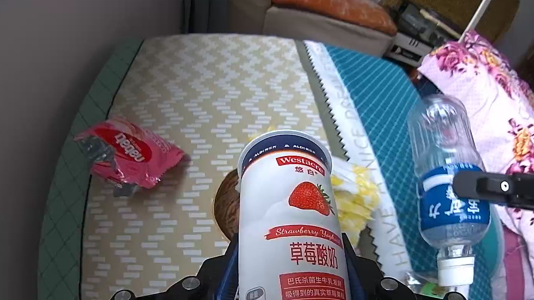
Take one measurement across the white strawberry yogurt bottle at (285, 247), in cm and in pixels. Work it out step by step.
Physical size ≈ 4.2 cm
Edges: (238, 253), (341, 240)
Apparent size = √((341 − 238)² + (253 − 240)²) = 104 px
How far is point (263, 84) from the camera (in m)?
0.300
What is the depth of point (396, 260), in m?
0.226
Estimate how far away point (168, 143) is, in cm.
21.4
